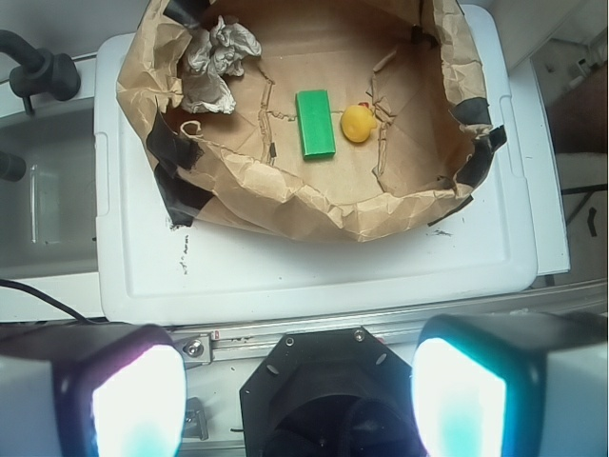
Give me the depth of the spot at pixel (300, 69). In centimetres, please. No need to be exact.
30 centimetres.
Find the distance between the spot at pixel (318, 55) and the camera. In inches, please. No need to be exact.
12 inches.
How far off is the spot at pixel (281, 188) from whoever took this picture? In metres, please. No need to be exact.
0.17 metres.
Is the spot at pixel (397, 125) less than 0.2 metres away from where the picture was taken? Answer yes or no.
No.
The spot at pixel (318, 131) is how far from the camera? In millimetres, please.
284 millimetres.
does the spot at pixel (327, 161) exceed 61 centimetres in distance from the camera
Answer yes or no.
No.
